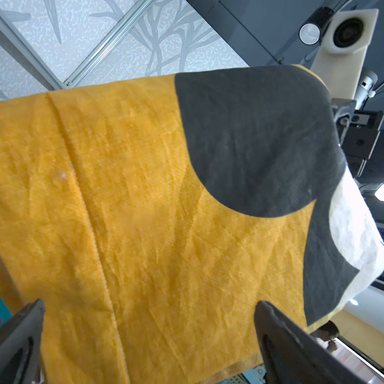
### Depth reading at the hanging pillowcase at pixel (123, 200) in millimetres? Digits only.
122

### What's the z-distance of the spot at pixel (59, 245) from the camera in millimetres? Digits only.
101

### Tell me the distance from the viewpoint to the spot at pixel (143, 263). Use millimetres. Digits only.
131

### Guess how far the spot at pixel (344, 247) is from the lens. Use millimetres. Digits only.
206

### Find the distance between the spot at pixel (299, 344) and the camera. Use millimetres. Digits only.
77

